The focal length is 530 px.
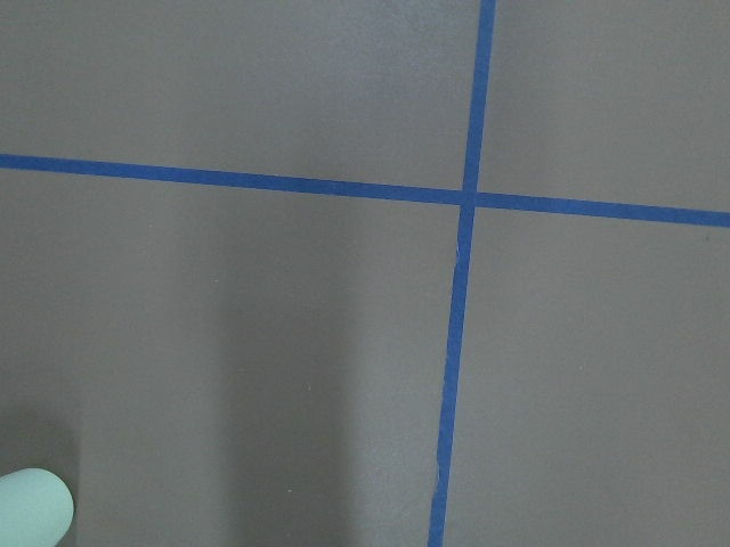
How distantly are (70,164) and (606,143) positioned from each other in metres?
0.374

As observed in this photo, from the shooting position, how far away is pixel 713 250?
354 millimetres

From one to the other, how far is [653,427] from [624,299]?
9.0 cm

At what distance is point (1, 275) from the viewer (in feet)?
1.240

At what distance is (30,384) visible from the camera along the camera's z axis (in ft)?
1.239

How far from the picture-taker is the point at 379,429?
366 millimetres

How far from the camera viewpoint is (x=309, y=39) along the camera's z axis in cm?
36.4

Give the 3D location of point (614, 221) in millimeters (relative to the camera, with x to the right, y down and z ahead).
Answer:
(169, -34, 356)

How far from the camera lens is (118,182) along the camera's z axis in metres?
0.373

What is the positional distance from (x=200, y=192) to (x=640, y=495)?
0.369m

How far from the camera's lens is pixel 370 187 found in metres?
0.364

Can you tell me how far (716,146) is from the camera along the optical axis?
35.2 centimetres

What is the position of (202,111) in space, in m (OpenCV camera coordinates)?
(-0.114, -0.113, 0.369)

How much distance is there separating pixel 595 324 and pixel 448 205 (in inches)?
5.06

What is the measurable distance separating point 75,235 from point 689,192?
42.6 cm

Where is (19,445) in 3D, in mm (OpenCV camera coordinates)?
(-249, 125, 378)

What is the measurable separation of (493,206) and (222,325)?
0.674ft

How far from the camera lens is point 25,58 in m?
0.375
